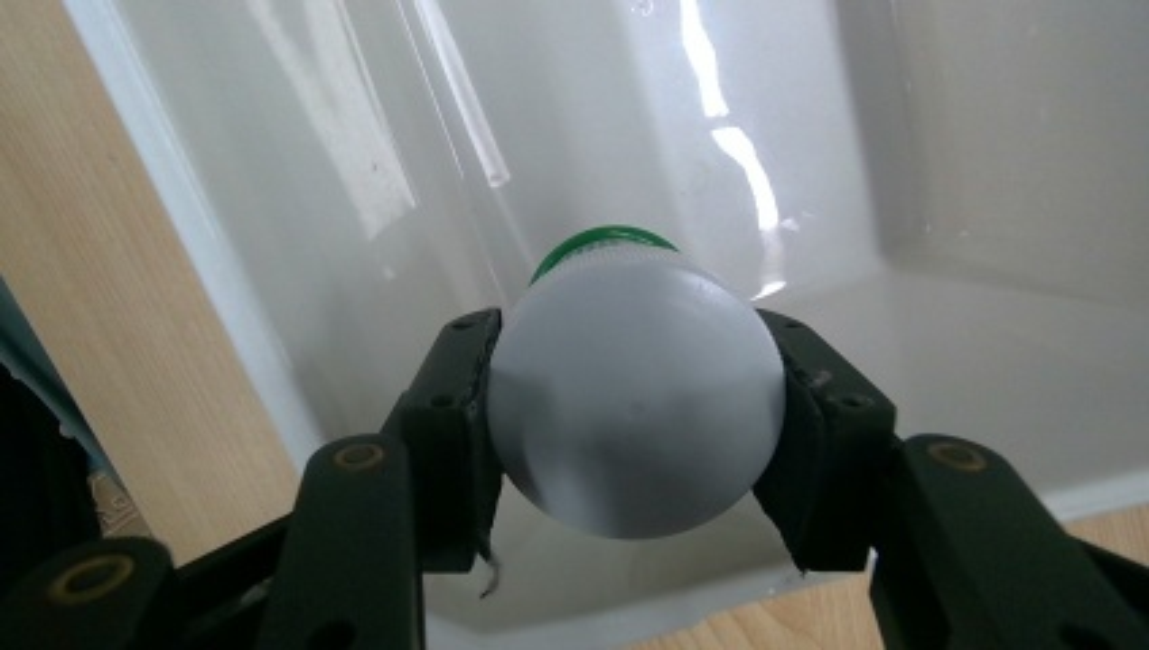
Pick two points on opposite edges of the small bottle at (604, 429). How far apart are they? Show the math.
Real size: about 4.1 cm
Opposite edges: (543, 510), (717, 282)
Size in pixels = sqrt((717 - 543)^2 + (510 - 282)^2) = 287 px
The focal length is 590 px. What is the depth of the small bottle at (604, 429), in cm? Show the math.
Depth = focal length * real size / size in pixels = 590 * 4.1 / 287 = 8.4 cm
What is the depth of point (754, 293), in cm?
21.0
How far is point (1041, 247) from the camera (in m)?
0.16
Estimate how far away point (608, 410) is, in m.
0.08
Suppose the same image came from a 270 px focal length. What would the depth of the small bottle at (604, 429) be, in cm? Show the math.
Depth = focal length * real size / size in pixels = 270 * 4.1 / 287 = 3.9 cm
